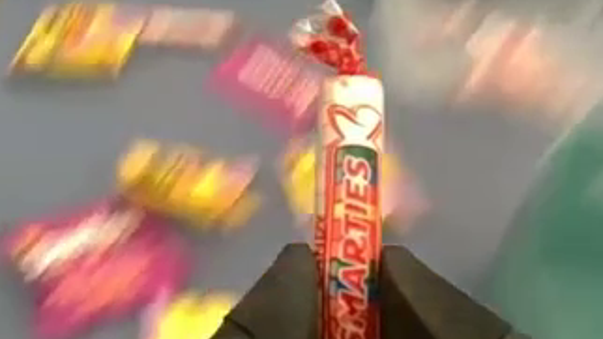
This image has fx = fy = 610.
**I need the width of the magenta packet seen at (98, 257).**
roughly 81 millimetres

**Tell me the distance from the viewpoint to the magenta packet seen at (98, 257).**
roughly 316 millimetres

